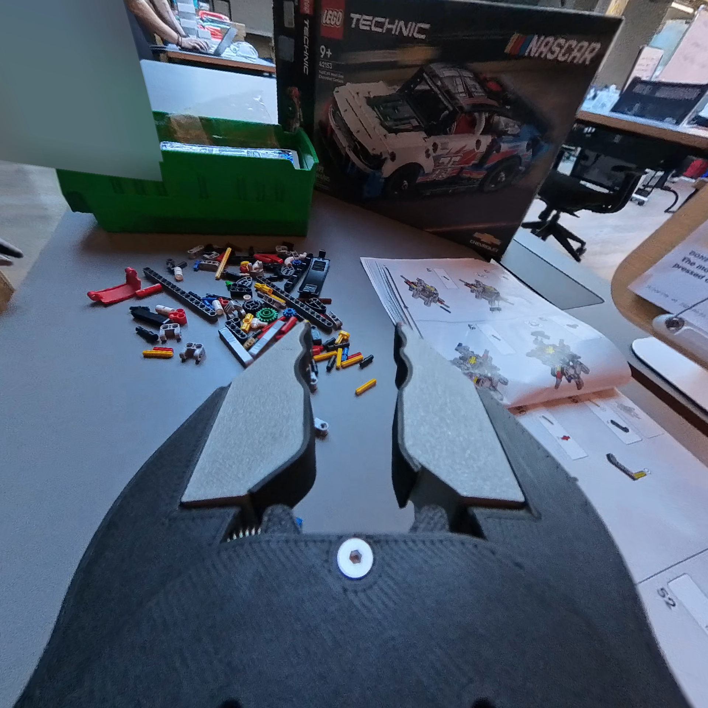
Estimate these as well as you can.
Q: How much more remote from the camera is the dark toy-car box @ (x=440, y=115) than the spot at pixel (x=202, y=358)? (in cm) Return JSON.
A: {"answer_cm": 16.0}
Q: Depth of the yellow pin @ (x=365, y=386) from the viewer? (in cm) Return JSON.
A: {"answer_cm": 25.8}
Q: I need the actual distance from the dark toy-car box @ (x=440, y=115) to the open instruction booklet @ (x=498, y=325), not the on-screen one. (in cm) Return JSON.
A: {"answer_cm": 32.3}
Q: How far into the scene is the spot at pixel (x=523, y=11), counting from the camera? (in cm) Return JSON.
A: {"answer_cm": 32.9}
